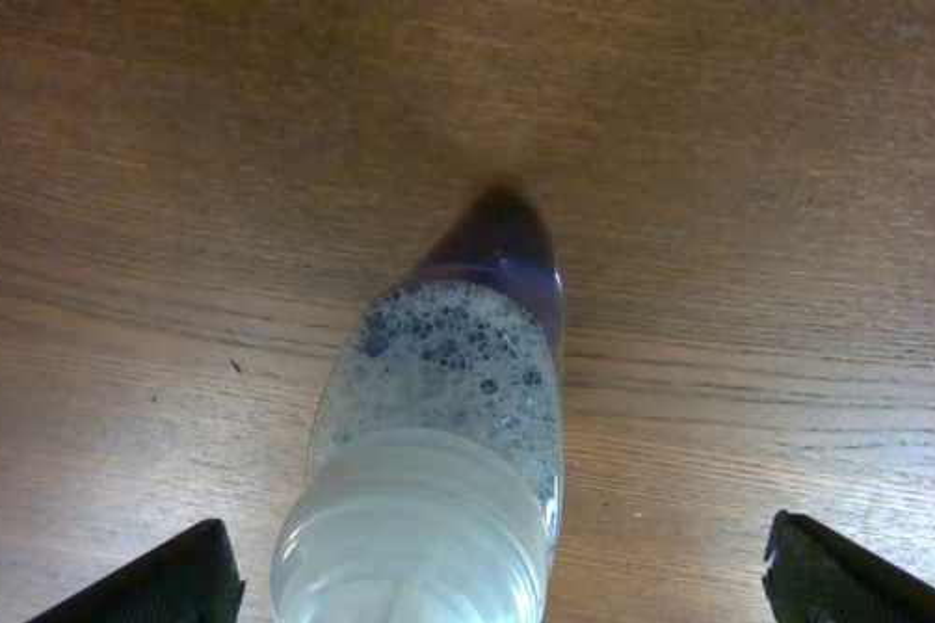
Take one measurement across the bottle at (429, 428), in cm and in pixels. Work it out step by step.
Actual span ≈ 4.3 cm
Opposite edges: (313, 428), (560, 428)
Apparent span = 560 - 313 = 247 px
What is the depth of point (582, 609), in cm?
24.3
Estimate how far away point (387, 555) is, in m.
0.079
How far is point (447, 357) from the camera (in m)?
0.098
